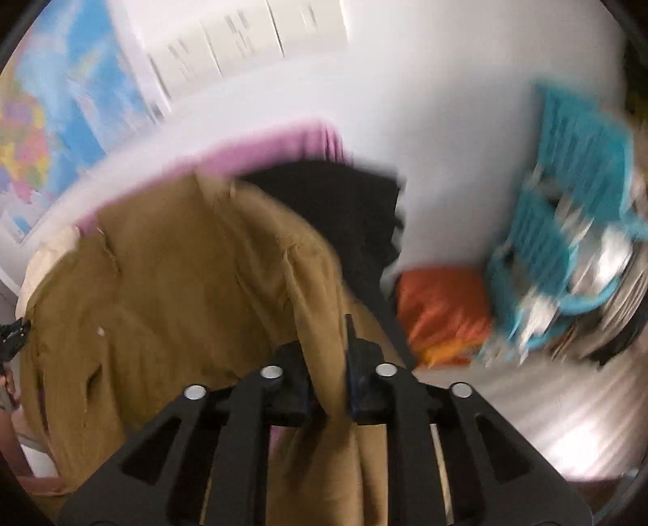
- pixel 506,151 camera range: 334 millimetres.
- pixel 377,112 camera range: 302 millimetres.
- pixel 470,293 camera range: 522 millimetres.
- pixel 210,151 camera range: 325 millimetres.
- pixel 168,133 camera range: 289 millimetres.
